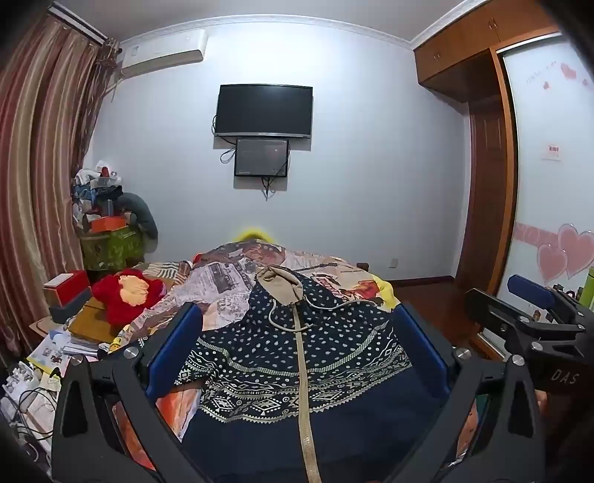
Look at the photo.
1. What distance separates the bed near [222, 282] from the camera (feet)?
2.7 feet or so.
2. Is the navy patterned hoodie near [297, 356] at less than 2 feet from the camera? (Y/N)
Y
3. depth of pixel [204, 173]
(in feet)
5.3 feet, roughly.
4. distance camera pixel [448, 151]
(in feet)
Approximately 6.1 feet.
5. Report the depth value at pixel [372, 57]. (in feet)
It's 5.1 feet away.
